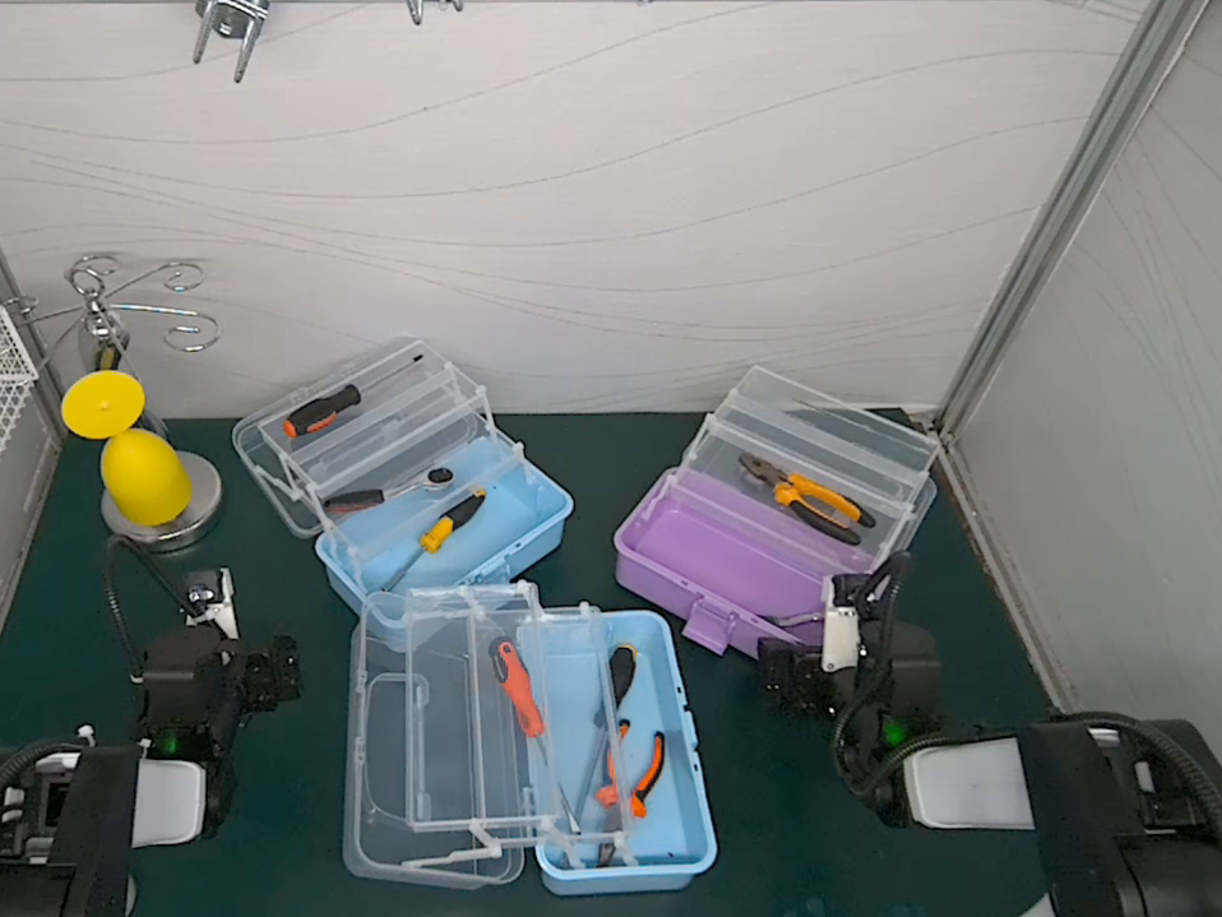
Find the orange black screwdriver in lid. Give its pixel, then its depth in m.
(318, 416), 1.035 m
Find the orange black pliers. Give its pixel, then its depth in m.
(817, 505), 1.058 m
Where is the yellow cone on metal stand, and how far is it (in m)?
(156, 495), 0.971 m
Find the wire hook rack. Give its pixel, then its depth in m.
(96, 313), 0.917 m
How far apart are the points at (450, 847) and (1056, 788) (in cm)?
44.8
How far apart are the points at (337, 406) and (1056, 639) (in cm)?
87.7
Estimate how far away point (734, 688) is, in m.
1.007
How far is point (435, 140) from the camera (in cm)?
94.9
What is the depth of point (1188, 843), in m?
0.482
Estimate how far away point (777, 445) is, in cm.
108.6
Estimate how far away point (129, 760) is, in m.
0.514
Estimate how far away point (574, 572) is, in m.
1.084
